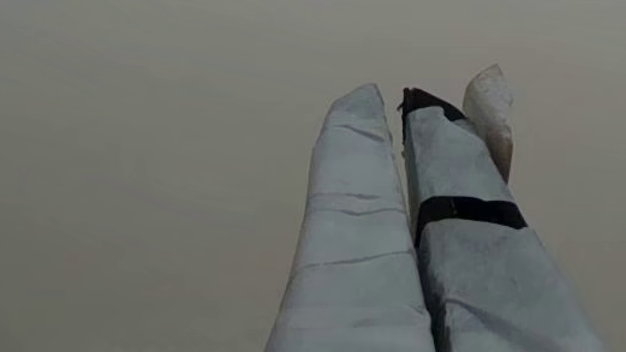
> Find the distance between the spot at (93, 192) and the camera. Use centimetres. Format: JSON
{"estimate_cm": 27.2}
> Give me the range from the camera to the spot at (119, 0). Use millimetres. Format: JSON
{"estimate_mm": 325}
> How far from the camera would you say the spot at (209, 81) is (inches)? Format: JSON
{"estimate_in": 11.8}
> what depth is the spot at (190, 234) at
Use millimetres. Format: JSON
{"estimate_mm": 261}
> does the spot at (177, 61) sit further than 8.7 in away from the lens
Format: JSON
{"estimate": true}
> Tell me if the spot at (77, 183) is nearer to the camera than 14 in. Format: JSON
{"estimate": true}
